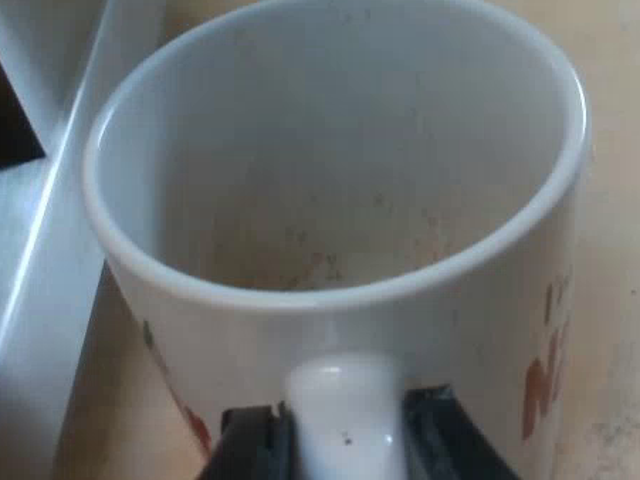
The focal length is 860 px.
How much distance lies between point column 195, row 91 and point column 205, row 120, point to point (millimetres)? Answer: I'd say 7 mm.
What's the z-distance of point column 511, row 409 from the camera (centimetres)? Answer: About 15.6 cm from the camera.
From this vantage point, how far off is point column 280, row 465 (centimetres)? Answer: Close to 9.7 cm.
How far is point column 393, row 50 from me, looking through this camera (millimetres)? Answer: 181 mm from the camera.
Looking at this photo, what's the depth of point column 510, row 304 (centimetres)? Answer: 13.9 cm.
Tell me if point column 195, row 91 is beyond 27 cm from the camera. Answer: No.
